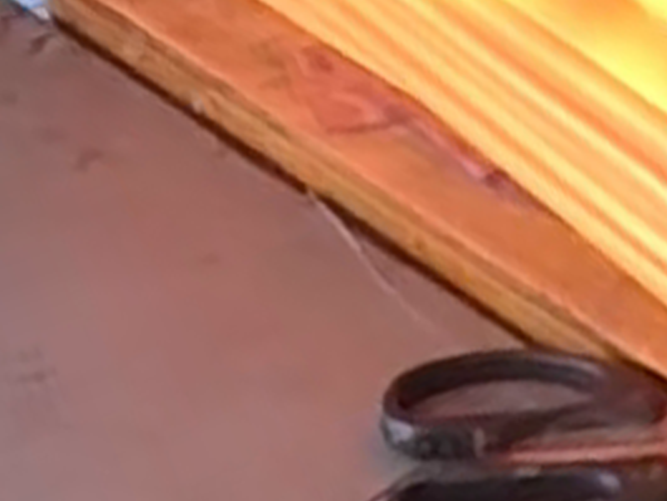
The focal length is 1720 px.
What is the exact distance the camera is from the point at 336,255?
19.60 inches

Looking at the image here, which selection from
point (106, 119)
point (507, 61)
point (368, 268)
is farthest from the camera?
point (106, 119)

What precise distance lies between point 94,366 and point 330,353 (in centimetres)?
6.3

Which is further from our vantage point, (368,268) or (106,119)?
(106,119)

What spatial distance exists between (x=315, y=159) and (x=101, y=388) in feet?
0.351

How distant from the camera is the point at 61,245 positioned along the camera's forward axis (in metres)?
0.500

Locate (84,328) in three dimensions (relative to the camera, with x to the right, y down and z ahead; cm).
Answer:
(-6.8, 2.1, 47.4)

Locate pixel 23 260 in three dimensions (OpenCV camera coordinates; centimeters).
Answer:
(-8.8, 0.3, 49.5)

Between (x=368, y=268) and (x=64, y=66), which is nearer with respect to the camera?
(x=368, y=268)

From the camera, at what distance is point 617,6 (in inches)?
14.10

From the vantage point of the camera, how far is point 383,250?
502mm

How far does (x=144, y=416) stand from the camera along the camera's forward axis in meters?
0.447

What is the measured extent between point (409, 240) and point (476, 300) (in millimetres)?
33

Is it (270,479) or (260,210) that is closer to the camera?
(270,479)

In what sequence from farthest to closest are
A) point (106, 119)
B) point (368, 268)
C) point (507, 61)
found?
point (106, 119), point (368, 268), point (507, 61)

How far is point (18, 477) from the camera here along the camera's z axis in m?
0.434

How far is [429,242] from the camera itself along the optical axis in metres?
0.495

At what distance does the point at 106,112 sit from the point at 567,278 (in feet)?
0.553

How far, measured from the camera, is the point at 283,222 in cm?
51.3

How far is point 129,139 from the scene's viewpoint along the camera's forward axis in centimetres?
54.4

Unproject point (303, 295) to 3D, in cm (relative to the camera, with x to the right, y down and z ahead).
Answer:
(-0.8, 1.3, 48.1)

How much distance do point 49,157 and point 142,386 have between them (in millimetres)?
104

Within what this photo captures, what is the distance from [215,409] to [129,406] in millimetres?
23
